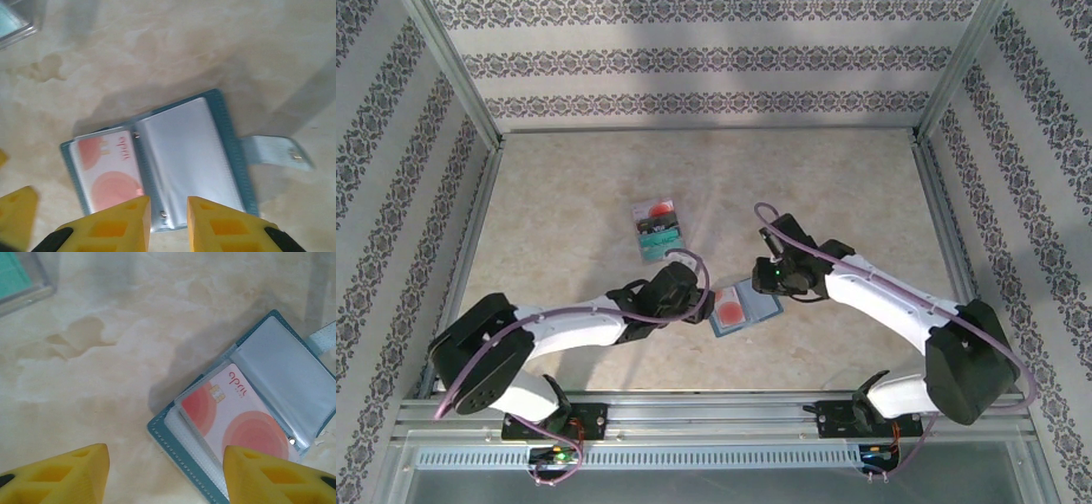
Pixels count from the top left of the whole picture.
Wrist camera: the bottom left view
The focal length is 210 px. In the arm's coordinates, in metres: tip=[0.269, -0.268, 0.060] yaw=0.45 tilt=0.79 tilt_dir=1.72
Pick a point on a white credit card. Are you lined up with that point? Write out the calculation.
White credit card: at (236, 415)
Where the gripper would land if lowered straight down: (145, 450)
Gap right in the image: about 0.063 m
Gap up in the image: about 0.024 m
Image right, in the arm's axes = (cos(yaw), sin(yaw)) = (cos(0.45), sin(0.45)) = (0.900, 0.435)
Image up, in the arm's axes = (-sin(yaw), cos(yaw)) = (-0.435, 0.900)
Move = gap right * image right + gap up * image up = 0.063 * (0.900, 0.435) + 0.024 * (-0.435, 0.900) = (0.046, 0.049) m
Target = tip + move = (0.269, -0.268) + (0.046, 0.049) = (0.315, -0.219) m
Length of the move = sqrt(0.046^2 + 0.049^2) = 0.067 m
Lined up (within 0.02 m)? 0.067 >= 0.02, so no
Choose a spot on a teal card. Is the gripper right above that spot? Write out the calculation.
Teal card: at (16, 275)
Where the gripper would land if lowered straight down: (145, 450)
Gap right in the image: about -0.089 m
Gap up in the image: about 0.103 m
Image right, in the arm's axes = (cos(yaw), sin(yaw)) = (cos(0.45), sin(0.45)) = (0.900, 0.435)
Image up, in the arm's axes = (-sin(yaw), cos(yaw)) = (-0.435, 0.900)
Move = gap right * image right + gap up * image up = -0.089 * (0.900, 0.435) + 0.103 * (-0.435, 0.900) = (-0.125, 0.054) m
Target = tip + move = (0.269, -0.268) + (-0.125, 0.054) = (0.144, -0.214) m
Length of the move = sqrt((-0.125)^2 + 0.054^2) = 0.136 m
Lined up (within 0.02 m)? 0.136 >= 0.02, so no
